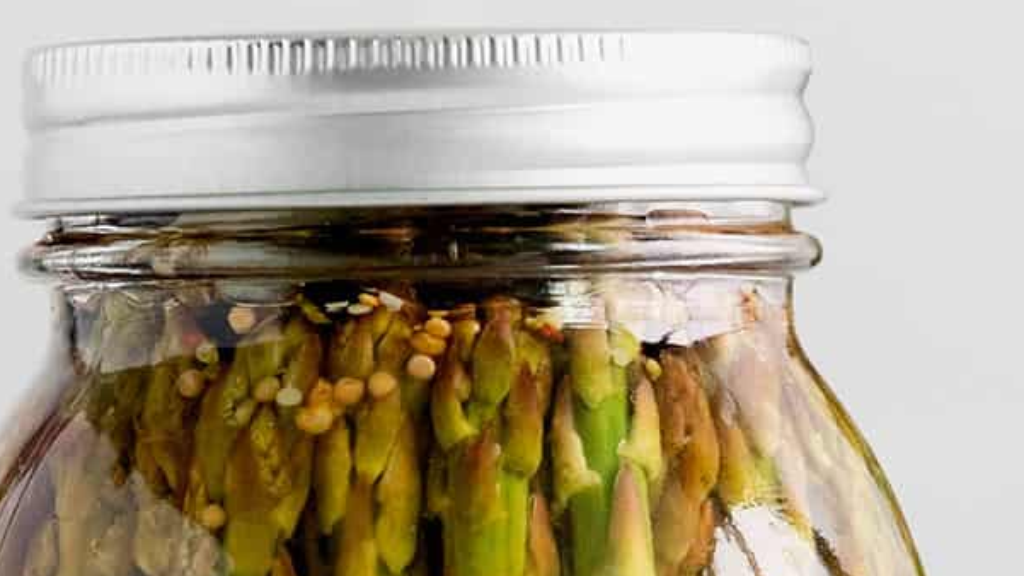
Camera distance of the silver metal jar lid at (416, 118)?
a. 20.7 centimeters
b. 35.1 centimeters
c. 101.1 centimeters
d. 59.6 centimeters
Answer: d
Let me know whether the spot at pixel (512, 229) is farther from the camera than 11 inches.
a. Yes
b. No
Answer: a
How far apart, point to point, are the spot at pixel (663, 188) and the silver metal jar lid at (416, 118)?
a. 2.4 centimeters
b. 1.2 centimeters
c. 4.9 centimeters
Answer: a
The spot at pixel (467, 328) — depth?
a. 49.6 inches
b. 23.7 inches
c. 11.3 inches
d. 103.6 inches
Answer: b
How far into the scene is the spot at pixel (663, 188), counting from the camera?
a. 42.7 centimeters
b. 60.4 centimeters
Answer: b
